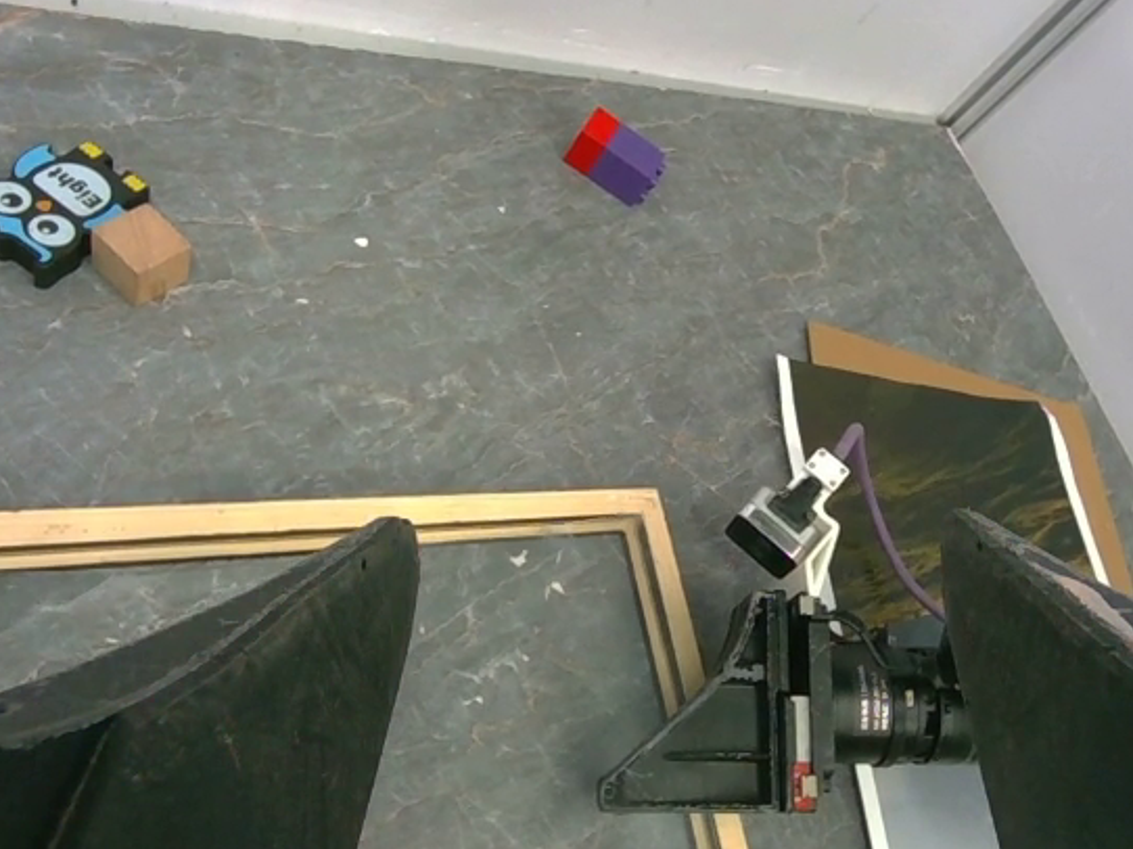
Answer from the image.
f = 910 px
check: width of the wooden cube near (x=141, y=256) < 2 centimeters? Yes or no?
no

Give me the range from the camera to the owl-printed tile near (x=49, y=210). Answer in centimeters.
41

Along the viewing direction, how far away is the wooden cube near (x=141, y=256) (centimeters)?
42

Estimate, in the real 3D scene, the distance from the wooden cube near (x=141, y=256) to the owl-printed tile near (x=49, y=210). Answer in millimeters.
47

